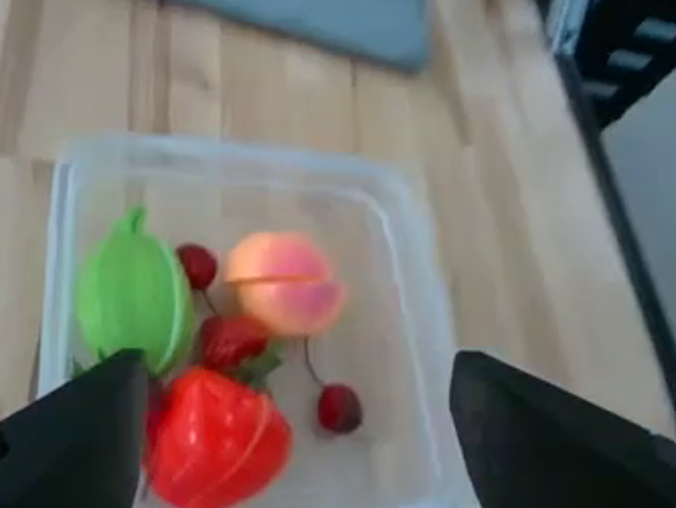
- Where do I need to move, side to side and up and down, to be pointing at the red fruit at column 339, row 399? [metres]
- 0.04 metres right, 0.11 metres down
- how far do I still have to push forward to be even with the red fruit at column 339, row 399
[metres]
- 0.18 metres
